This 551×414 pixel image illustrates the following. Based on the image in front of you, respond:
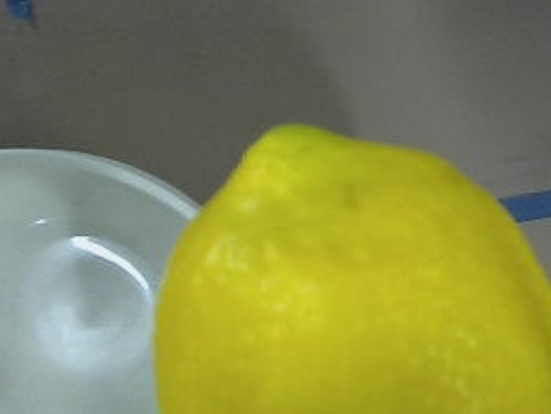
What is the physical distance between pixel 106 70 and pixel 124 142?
0.026 metres

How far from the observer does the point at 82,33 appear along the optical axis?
0.303m

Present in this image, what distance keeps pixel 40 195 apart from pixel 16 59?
0.048 metres

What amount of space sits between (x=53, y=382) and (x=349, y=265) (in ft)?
0.781

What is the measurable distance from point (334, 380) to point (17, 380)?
23.8 cm

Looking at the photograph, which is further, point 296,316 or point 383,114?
point 383,114

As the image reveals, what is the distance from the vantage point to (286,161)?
13.3cm

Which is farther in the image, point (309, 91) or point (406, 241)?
point (309, 91)

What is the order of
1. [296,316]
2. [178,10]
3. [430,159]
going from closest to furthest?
1. [296,316]
2. [430,159]
3. [178,10]

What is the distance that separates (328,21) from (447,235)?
0.592ft

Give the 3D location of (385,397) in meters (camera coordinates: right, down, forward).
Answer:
(0.015, 0.026, 0.123)

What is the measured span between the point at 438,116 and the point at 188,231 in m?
0.188

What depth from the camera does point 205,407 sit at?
12.9 centimetres

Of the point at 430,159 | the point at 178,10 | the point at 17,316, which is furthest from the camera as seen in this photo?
the point at 17,316

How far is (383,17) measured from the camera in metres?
0.299

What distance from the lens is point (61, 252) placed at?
322 mm

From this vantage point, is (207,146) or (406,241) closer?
(406,241)

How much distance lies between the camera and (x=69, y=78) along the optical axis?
0.308 meters

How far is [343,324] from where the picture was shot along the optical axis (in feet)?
0.404

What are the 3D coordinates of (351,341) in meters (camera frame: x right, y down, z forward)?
(0.011, 0.019, 0.123)

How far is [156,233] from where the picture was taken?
316mm

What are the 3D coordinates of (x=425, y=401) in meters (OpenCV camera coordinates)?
(0.021, 0.027, 0.123)

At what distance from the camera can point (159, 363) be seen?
0.139 metres
